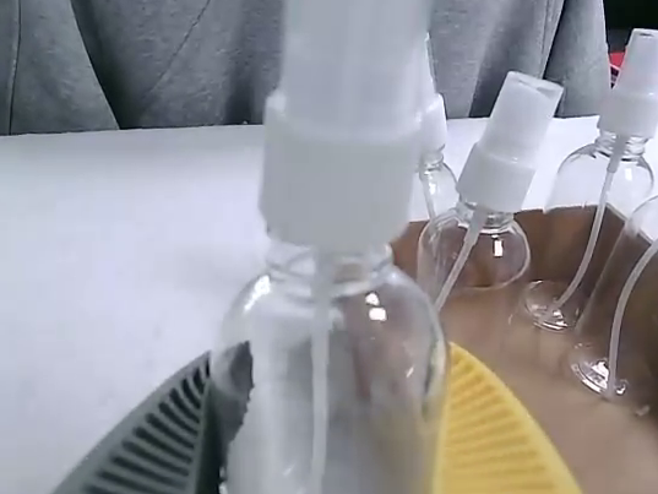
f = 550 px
farther one between pixel (x=478, y=395) and pixel (x=128, y=289): pixel (x=128, y=289)
pixel (x=27, y=243) to pixel (x=262, y=72) straight line: 24.1cm
depth order pixel (x=325, y=175) vs pixel (x=27, y=243) - farther: pixel (x=27, y=243)
